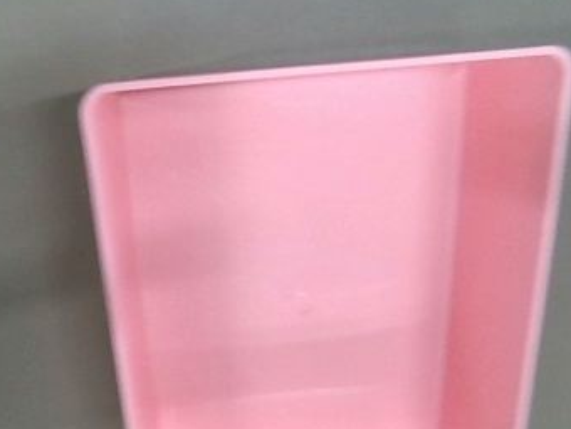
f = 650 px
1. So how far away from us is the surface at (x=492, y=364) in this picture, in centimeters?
43.4 centimeters or so.
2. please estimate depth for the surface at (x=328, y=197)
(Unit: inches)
Its depth is about 17.5 inches.
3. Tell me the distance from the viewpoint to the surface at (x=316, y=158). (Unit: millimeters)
About 436 millimeters.
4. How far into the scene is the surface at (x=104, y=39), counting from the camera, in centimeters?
About 38.9 centimeters from the camera.
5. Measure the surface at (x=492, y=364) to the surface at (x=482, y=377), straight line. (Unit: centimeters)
I'd say 1.8 centimeters.
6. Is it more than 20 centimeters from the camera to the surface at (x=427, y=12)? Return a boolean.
True
